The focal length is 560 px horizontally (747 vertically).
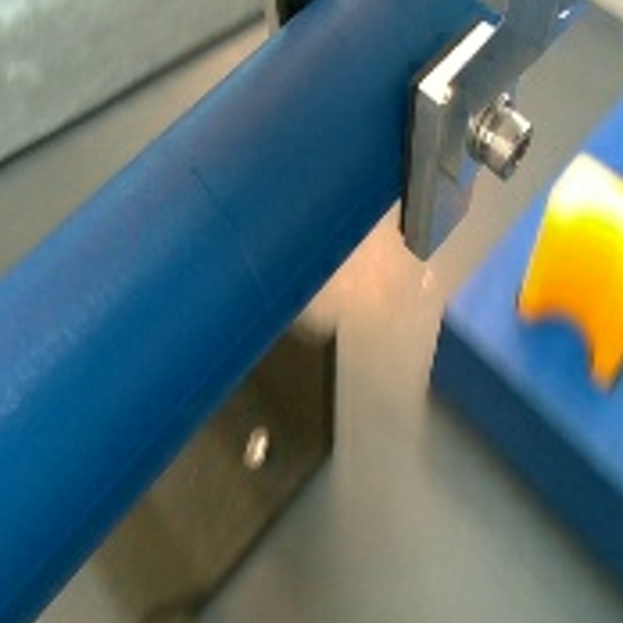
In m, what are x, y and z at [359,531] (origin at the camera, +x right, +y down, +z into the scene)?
(0.023, 0.077, 0.265)

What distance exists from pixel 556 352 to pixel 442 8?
16.8 centimetres

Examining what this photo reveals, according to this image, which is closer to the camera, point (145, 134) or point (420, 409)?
point (420, 409)

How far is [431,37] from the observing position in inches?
4.55

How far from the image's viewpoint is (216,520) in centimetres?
26.2

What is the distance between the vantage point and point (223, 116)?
10.6cm

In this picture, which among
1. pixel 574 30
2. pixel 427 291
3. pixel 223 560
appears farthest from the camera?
pixel 574 30

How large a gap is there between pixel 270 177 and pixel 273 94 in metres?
0.01

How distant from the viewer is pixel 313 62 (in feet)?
0.36

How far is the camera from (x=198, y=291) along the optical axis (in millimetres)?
99

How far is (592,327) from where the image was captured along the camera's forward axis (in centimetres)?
24.6

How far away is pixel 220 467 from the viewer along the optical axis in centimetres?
27.4

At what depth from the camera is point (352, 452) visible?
28.4 cm

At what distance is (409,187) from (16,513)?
0.09 metres

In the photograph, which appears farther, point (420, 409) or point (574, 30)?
point (574, 30)

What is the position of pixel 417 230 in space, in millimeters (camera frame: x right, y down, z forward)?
(24, -14, 126)

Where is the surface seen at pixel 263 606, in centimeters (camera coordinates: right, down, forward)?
(-2.1, 9.6, 25.1)

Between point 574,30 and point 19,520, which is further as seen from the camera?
point 574,30

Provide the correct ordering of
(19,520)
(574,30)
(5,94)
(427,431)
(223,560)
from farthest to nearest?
1. (574,30)
2. (5,94)
3. (427,431)
4. (223,560)
5. (19,520)

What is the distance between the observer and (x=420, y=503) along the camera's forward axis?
0.27 meters

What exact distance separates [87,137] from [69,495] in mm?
352

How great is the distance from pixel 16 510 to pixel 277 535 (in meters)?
0.19
